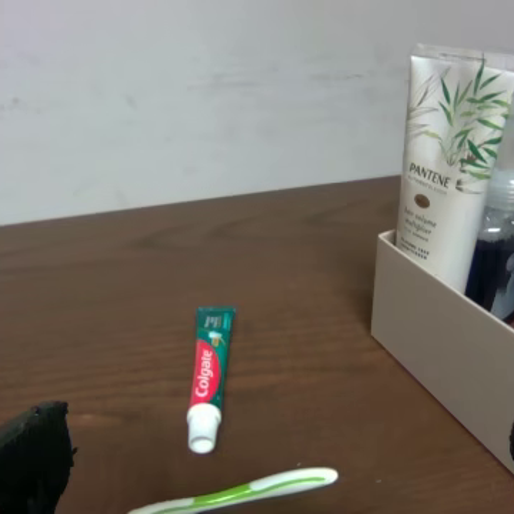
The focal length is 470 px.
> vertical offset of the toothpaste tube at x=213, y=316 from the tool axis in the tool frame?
down by 141 millimetres
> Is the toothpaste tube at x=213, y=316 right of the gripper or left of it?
left
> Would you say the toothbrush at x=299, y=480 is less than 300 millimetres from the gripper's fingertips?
yes
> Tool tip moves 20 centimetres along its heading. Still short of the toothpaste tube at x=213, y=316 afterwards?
yes
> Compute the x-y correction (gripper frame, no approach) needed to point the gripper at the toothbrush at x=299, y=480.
right by 10 millimetres, then down by 154 millimetres
